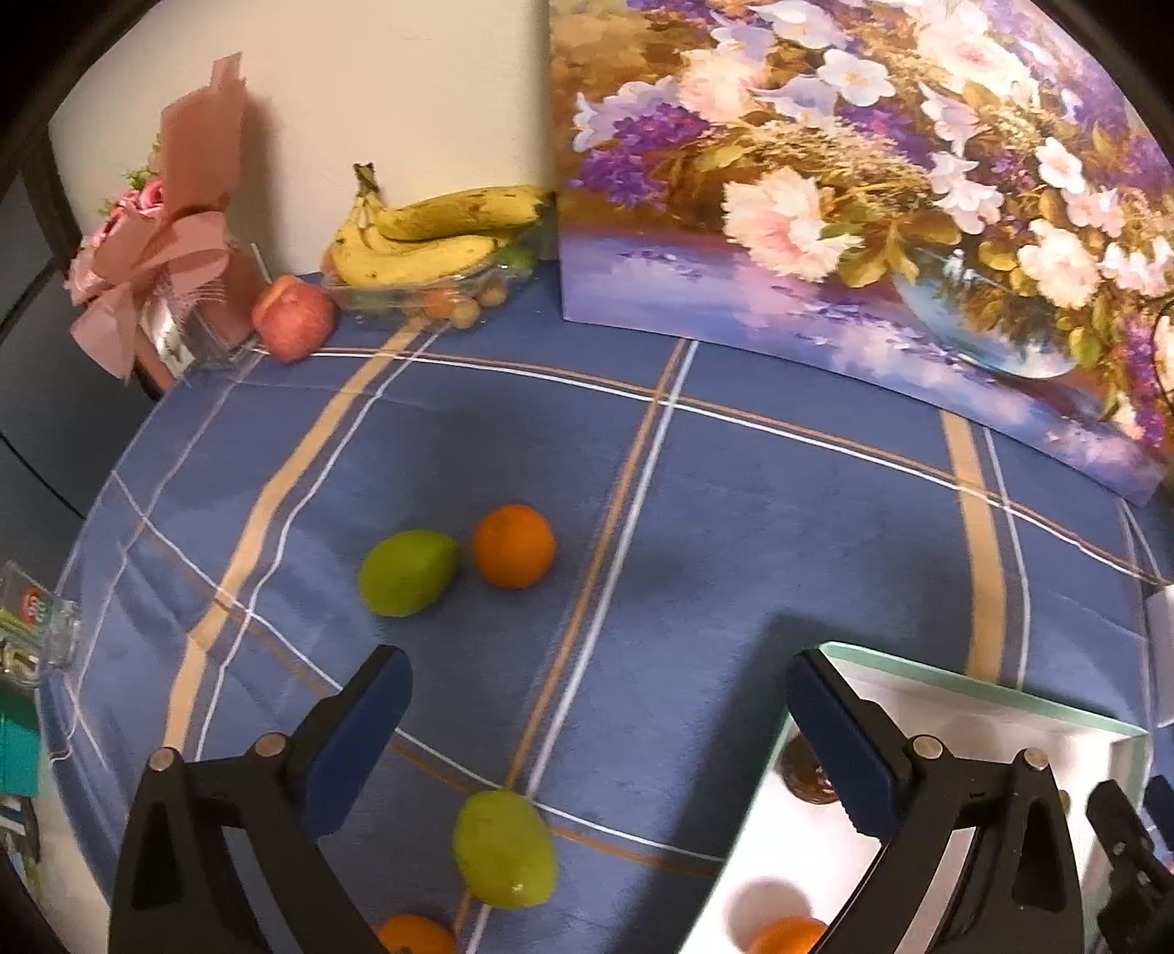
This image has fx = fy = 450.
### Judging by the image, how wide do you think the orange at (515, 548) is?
3.9 cm

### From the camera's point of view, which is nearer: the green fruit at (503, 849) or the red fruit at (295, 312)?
The green fruit

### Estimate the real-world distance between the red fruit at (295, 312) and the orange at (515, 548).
32.9 cm

